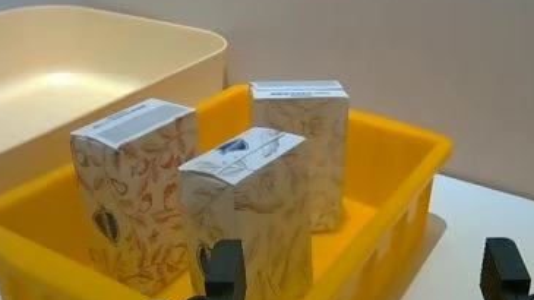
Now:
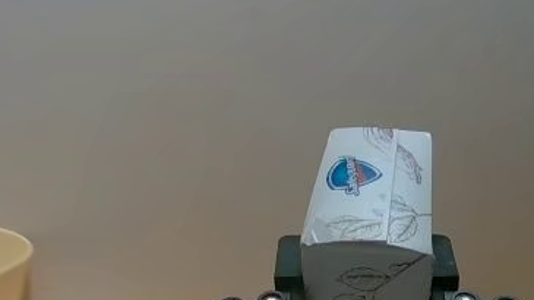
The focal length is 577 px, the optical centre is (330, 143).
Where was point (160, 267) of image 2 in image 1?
[344, 53]
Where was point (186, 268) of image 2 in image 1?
[370, 52]
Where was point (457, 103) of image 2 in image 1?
out of view
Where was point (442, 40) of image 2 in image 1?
out of view
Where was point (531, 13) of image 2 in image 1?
out of view
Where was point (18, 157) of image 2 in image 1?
out of view
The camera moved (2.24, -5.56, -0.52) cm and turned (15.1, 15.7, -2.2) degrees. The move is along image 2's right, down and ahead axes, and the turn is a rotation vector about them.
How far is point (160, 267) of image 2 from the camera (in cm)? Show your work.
Match in image 1: (344, 53)
Lens distortion: small
Without the rotation = (344, 53) rotated by (-15.1, -15.7, 2.2) degrees = (183, 204)
Parallax in y = 204 − 267 = -63 px
Pixels from centre = 204 − 143 = 61 px
Depth = (focal length × move down − pixels from centre × move ahead) / parallax = (577 × (-5.56) − 61 × (-0.52)) / (-63) = (-3208.12 − (-31.72)) / (-63) = -3176.4 / (-63) = 50.4 cm
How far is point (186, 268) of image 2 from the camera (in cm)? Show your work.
Match in image 1: (370, 52)
Lens distortion: small
Without the rotation = (370, 52) rotated by (-15.1, -15.7, 2.2) degrees = (210, 204)
Parallax in y = 204 − 268 = -64 px
Pixels from centre = 204 − 143 = 61 px
Depth = (focal length × move down − pixels from centre × move ahead) / parallax = (577 × (-5.56) − 61 × (-0.52)) / (-64) = (-3208.12 − (-31.72)) / (-64) = -3176.4 / (-64) = 49.6 cm
